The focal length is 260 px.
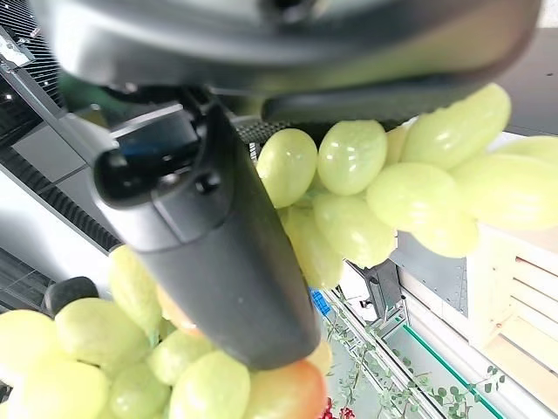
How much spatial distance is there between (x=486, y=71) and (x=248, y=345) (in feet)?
0.262

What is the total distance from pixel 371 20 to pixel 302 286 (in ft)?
0.202

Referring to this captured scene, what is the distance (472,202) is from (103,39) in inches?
3.44

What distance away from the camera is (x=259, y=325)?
65 mm

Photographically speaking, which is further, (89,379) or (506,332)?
(506,332)

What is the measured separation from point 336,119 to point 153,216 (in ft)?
0.152

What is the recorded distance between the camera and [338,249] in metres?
0.088

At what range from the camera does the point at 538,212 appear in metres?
0.062

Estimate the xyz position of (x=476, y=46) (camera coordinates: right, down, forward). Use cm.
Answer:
(3.5, -3.0, 4.6)

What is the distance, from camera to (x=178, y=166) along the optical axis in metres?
0.052

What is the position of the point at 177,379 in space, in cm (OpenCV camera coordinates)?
(-2.9, 4.7, 7.7)

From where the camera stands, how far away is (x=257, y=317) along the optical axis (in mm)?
64

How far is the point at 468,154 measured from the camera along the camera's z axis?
72 mm

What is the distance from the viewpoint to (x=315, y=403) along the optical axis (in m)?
0.076

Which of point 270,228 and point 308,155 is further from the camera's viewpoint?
point 308,155

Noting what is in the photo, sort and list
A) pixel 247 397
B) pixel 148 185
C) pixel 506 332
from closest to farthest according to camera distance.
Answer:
1. pixel 148 185
2. pixel 247 397
3. pixel 506 332

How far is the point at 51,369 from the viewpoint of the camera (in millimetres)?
70

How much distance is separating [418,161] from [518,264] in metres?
0.559

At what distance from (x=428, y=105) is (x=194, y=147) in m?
0.051

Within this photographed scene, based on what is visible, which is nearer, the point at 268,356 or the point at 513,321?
the point at 268,356

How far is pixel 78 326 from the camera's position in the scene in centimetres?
7.7

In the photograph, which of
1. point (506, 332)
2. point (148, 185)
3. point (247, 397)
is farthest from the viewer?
point (506, 332)

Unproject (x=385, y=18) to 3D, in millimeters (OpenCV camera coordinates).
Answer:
(17, -30, 40)
